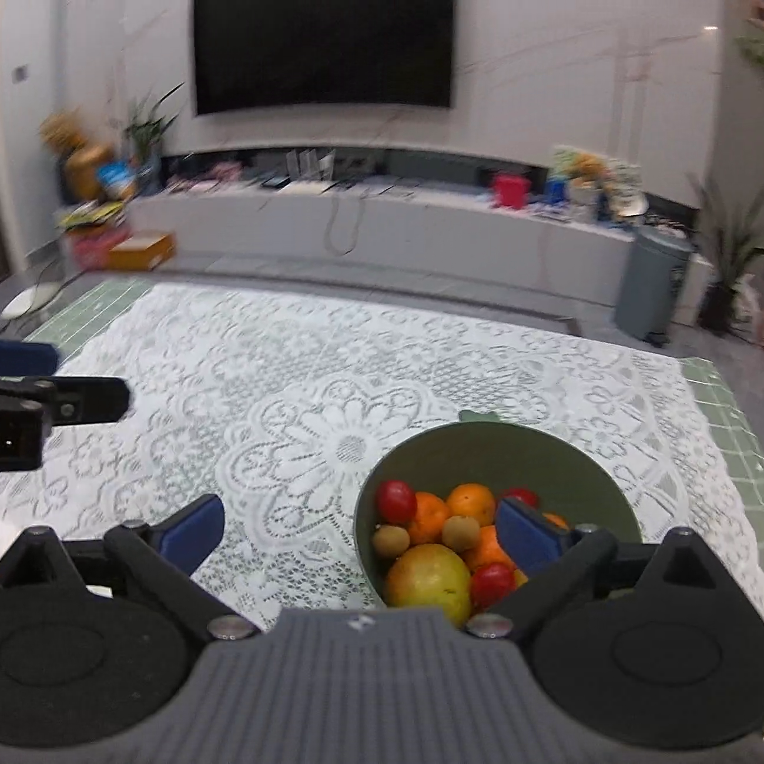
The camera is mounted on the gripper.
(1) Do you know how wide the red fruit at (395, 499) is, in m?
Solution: Looks like 0.03m.
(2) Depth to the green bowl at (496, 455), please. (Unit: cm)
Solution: Its depth is about 34cm.
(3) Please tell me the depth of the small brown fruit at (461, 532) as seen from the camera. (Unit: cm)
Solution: Looks like 29cm.
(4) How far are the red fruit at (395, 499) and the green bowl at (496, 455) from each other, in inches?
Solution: It's about 4in.
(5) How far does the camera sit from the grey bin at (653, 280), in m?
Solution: 1.29m from the camera.
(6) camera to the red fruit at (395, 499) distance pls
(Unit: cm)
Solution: Estimated at 29cm.
